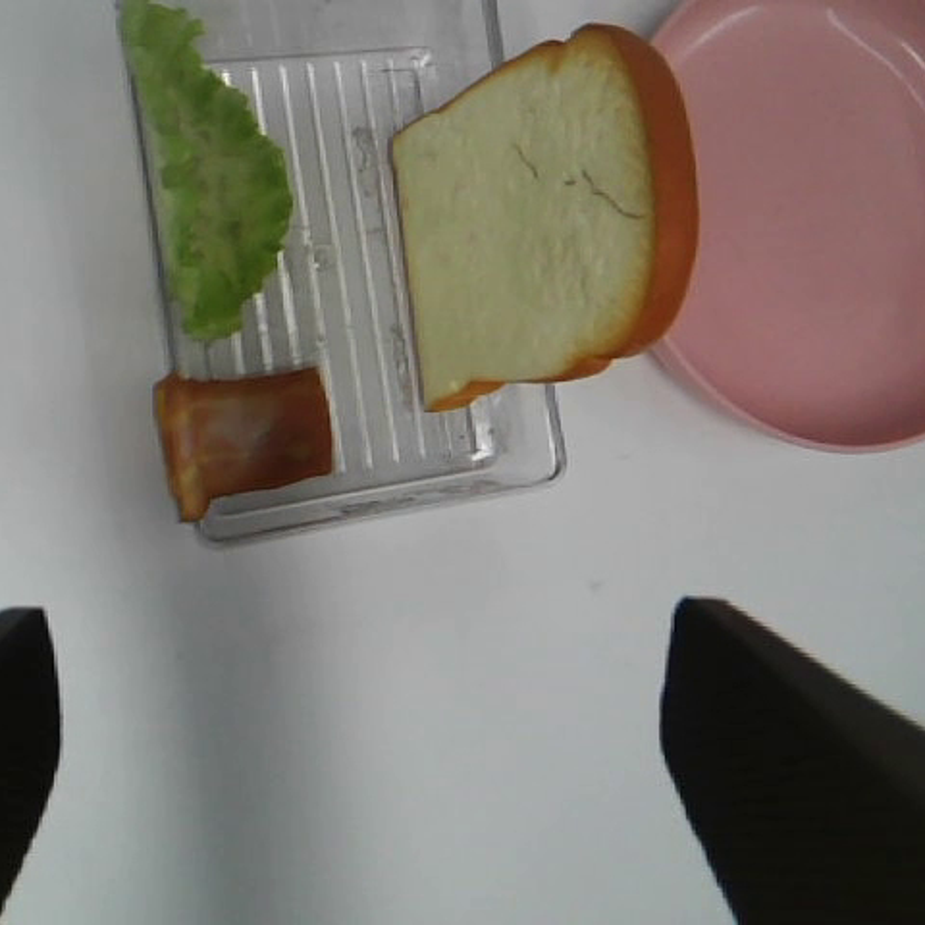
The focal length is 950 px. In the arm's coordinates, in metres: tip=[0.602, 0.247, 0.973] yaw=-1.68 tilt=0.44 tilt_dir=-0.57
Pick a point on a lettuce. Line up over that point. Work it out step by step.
Lettuce: at (222, 197)
Going straight down, the gripper lands at: (213, 519)
Error right in the picture ≈ 0.001 m
Error up in the picture ≈ 0.120 m
Picture right, in the arm's axes = (cos(yaw), sin(yaw)) = (cos(-1.68), sin(-1.68)) = (-0.109, -0.994)
Picture up, in the arm's axes = (-sin(yaw), cos(yaw)) = (0.994, -0.109)
Move = error right · picture right + error up · picture up = 0.001 · (-0.109, -0.994) + 0.120 · (0.994, -0.109) = (0.119, -0.014) m
Target = tip + move = (0.602, 0.247) + (0.119, -0.014) = (0.721, 0.233) m
Length of the move = √(0.119² + (-0.014)²) = 0.120 m
Already lined up (within 0.02 m)? 0.120 ≥ 0.02, so no
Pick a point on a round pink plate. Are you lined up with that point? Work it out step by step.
Round pink plate: at (827, 326)
Going straight down, the gripper lands at: (213, 519)
Error right in the picture ≈ 0.263 m
Error up in the picture ≈ 0.084 m
Picture right, in the arm's axes = (cos(yaw), sin(yaw)) = (cos(-1.68), sin(-1.68)) = (-0.109, -0.994)
Picture up, in the arm's axes = (-sin(yaw), cos(yaw)) = (0.994, -0.109)
Move = error right · picture right + error up · picture up = 0.263 · (-0.109, -0.994) + 0.084 · (0.994, -0.109) = (0.055, -0.271) m
Target = tip + move = (0.602, 0.247) + (0.055, -0.271) = (0.657, -0.024) m
Length of the move = √(0.055² + (-0.271)²) = 0.277 m
Lined up (within 0.02 m)? 0.277 ≥ 0.02, so no
